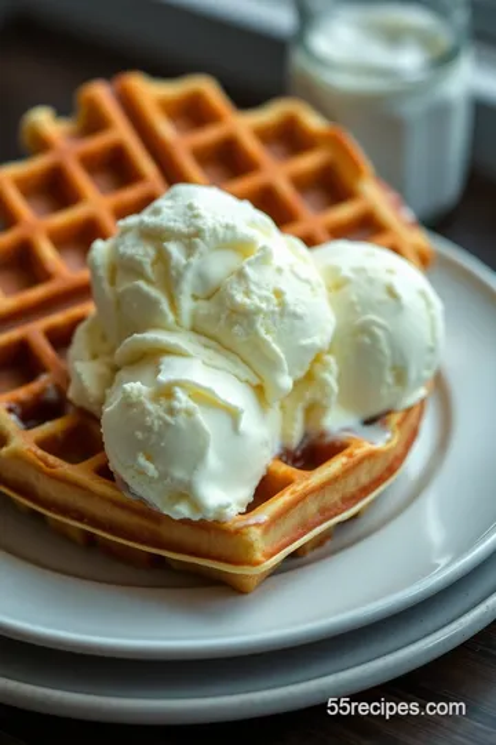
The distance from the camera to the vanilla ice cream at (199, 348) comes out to 47.5 cm.
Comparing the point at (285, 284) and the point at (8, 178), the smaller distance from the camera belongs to the point at (285, 284).
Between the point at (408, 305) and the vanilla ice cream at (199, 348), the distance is 6.3 cm.
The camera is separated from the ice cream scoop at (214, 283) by 47.9 cm.
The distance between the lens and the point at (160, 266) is 48.3 cm.
